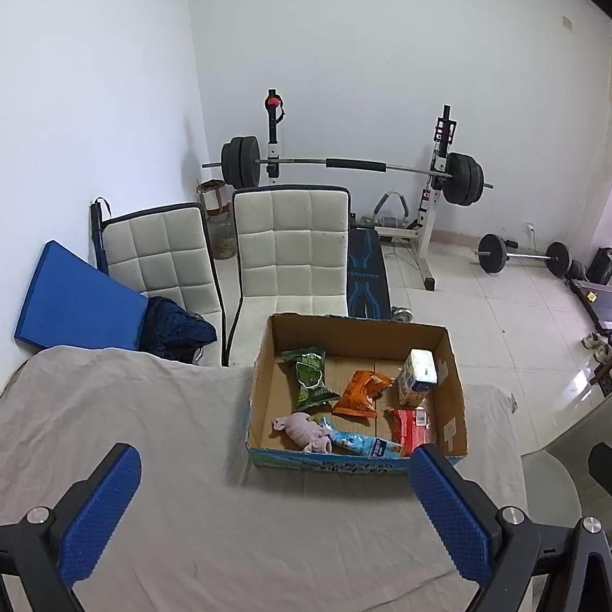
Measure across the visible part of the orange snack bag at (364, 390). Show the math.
Real size ≈ 9.1 cm
Edge pixels: (352, 417), (373, 371)
Apparent size = sqrt((373 - 352)^2 + (417 - 371)^2) = 51 px
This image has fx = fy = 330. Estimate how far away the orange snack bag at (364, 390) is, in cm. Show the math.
Distance = focal length * real size / apparent size = 330 * 9.1 / 51 = 58.9 cm
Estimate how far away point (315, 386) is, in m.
0.564
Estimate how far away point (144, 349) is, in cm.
103.1
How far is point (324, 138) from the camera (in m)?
1.735
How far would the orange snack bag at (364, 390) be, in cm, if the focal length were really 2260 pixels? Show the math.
Distance = focal length * real size / apparent size = 2260 * 9.1 / 51 = 403.3 cm
